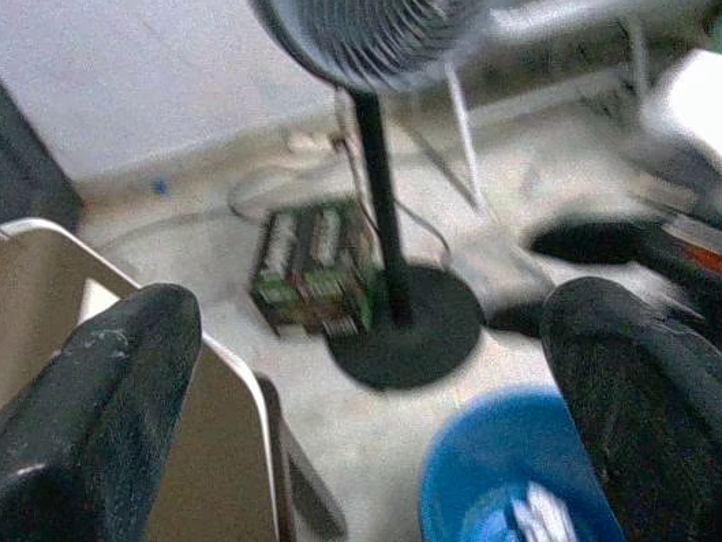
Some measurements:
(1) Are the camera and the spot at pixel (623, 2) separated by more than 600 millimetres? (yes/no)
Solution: yes
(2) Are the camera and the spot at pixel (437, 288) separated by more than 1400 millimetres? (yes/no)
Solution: no
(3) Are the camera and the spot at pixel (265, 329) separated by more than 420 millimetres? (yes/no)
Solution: yes
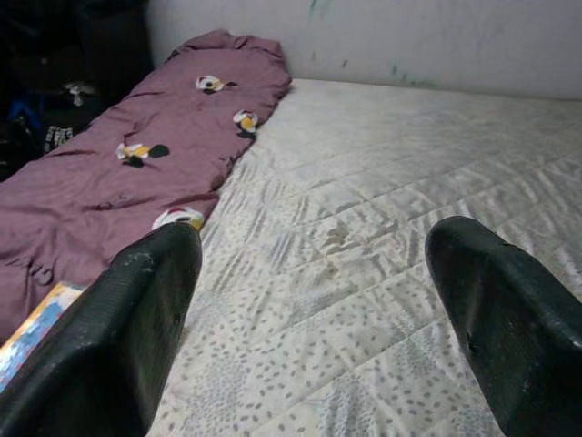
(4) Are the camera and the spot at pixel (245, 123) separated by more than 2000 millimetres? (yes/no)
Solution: no
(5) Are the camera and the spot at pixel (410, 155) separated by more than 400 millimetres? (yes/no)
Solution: yes
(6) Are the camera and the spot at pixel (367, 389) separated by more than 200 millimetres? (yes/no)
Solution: yes
